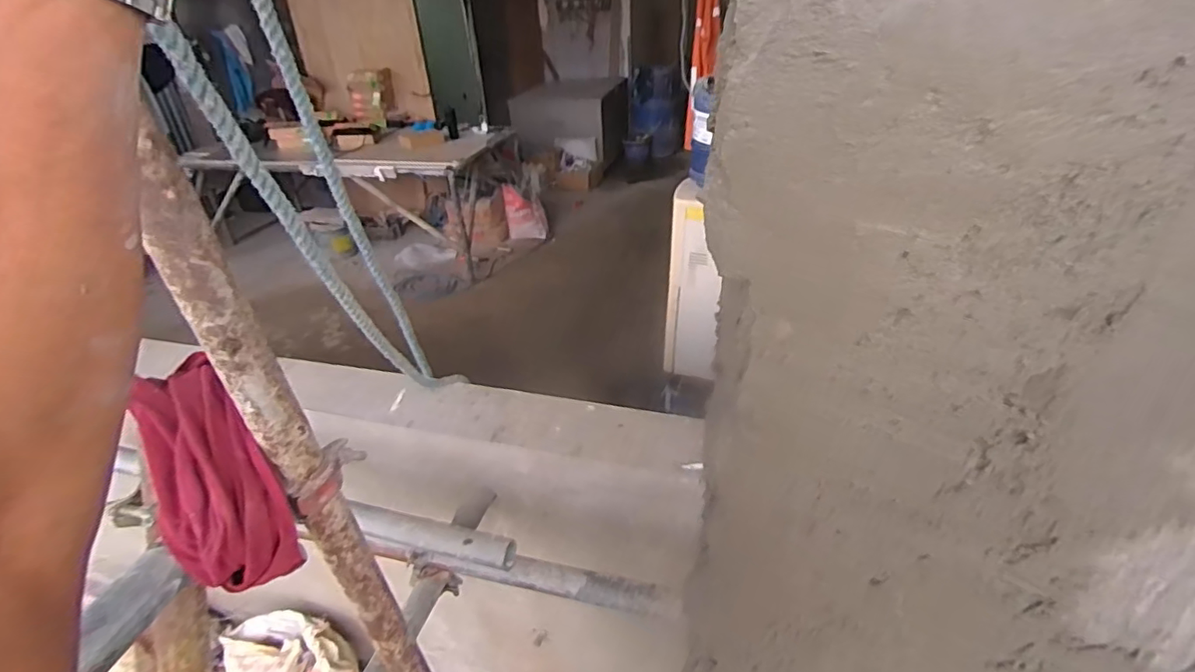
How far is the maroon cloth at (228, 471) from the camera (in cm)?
53.8
